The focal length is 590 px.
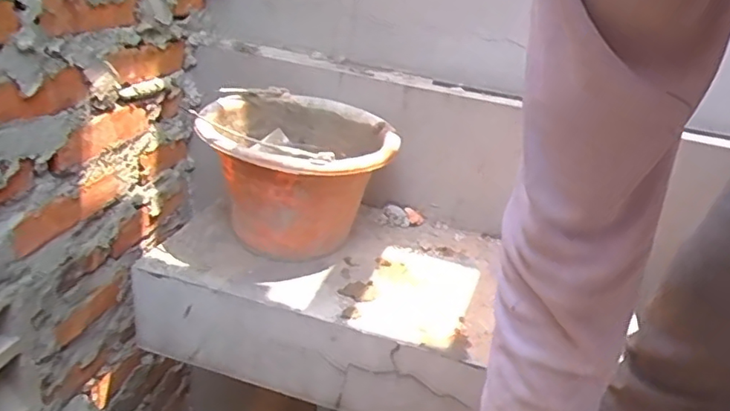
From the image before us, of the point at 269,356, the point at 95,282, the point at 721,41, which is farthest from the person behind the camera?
the point at 95,282

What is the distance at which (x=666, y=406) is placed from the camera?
47.6cm

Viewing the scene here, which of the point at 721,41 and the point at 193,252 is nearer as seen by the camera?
the point at 721,41

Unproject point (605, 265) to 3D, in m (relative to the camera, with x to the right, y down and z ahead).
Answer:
(0.128, 0.032, 0.316)

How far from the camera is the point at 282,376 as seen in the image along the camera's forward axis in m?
0.703

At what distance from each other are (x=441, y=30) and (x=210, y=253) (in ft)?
1.530

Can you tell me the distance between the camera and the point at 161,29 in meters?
0.784

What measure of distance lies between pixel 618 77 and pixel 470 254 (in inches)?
22.74

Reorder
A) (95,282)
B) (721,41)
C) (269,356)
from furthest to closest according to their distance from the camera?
(95,282)
(269,356)
(721,41)

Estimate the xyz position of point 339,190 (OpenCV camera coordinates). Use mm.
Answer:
(-31, -18, 717)

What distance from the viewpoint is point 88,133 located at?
69.4 centimetres

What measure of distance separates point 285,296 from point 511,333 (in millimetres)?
372

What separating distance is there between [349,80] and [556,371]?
1.917 ft

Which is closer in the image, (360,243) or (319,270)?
(319,270)

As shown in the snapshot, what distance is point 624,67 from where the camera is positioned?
0.847 feet

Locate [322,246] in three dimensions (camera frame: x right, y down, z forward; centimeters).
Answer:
(-5.4, 5.3, 75.5)

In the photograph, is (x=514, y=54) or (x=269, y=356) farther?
(x=514, y=54)

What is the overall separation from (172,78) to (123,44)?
11.3cm

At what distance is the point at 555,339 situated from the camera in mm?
336

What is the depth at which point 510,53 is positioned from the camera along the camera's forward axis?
2.709 ft

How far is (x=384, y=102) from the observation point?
2.733 ft

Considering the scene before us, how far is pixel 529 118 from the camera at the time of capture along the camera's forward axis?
29.6 cm

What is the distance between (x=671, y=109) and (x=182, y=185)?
0.789 m
